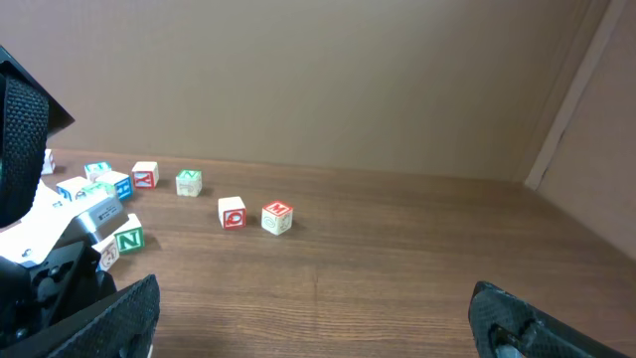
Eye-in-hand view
Prompt: The pale cube seen at column 276, row 217: how wide? Measure in cm.
Response: The span of the pale cube seen at column 276, row 217 from edge to edge is 4.1 cm.

Prompt: How far back from the lens is the pale cube seen at column 276, row 217? Measure in cm.
Response: Seen from the camera, the pale cube seen at column 276, row 217 lies at a depth of 41.7 cm.

